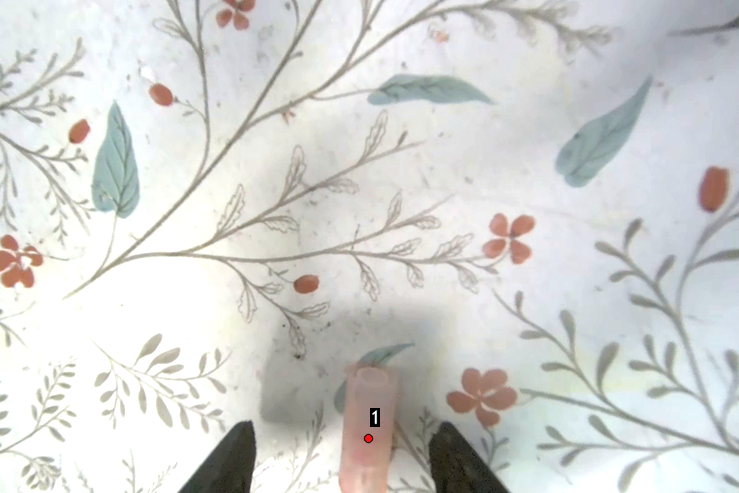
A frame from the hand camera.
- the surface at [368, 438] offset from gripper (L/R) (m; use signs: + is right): +0.009
